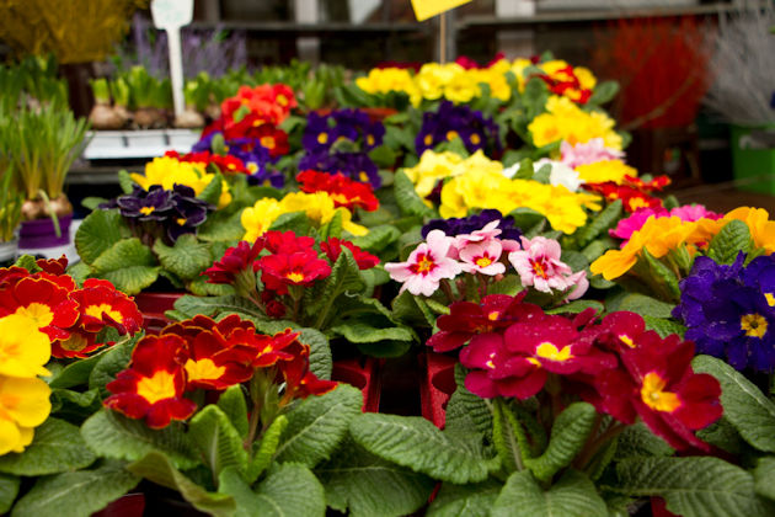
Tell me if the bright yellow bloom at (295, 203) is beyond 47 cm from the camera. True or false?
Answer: true
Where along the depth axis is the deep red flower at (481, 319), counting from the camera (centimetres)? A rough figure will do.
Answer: The distance from the camera to the deep red flower at (481, 319) comes out to 61 cm.
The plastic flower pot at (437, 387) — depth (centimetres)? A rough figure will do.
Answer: The camera is separated from the plastic flower pot at (437, 387) by 72 cm.
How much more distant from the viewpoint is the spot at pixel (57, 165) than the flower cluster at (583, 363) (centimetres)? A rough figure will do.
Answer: The extra depth of the spot at pixel (57, 165) over the flower cluster at (583, 363) is 46 cm.
